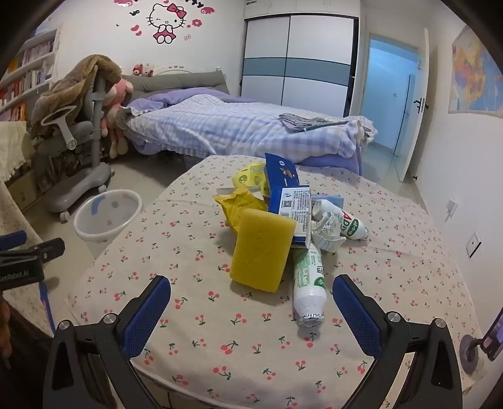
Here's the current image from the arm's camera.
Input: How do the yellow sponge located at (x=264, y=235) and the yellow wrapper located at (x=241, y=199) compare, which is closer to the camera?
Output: The yellow sponge.
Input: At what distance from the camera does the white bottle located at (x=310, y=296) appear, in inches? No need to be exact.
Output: 7 in.
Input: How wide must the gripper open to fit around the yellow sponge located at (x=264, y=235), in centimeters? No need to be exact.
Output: 6 cm.
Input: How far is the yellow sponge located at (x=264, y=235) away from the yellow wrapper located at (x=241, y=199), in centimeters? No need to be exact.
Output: 9 cm.
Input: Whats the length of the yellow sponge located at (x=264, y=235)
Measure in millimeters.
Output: 86 mm.
